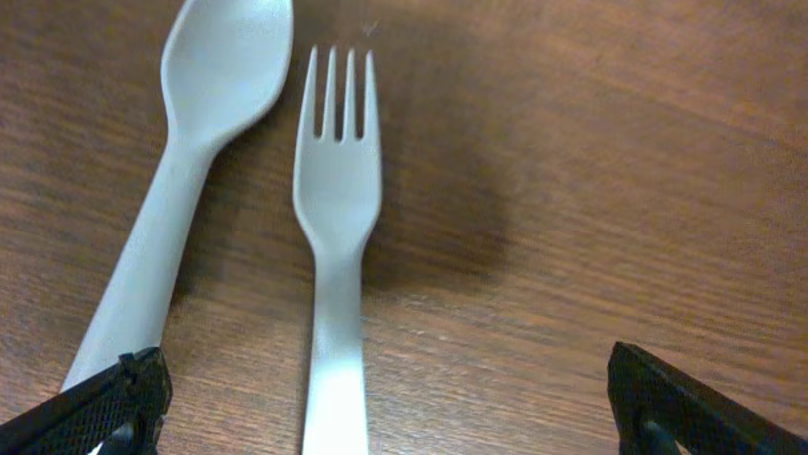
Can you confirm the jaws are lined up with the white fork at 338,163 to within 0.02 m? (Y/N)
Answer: N.
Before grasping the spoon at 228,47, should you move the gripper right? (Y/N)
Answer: N.
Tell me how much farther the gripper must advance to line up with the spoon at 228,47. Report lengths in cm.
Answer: About 6.0 cm.
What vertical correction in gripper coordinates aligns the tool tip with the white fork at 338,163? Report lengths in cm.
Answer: 3.2 cm up.
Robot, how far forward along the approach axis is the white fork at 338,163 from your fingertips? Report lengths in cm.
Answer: About 5.0 cm.
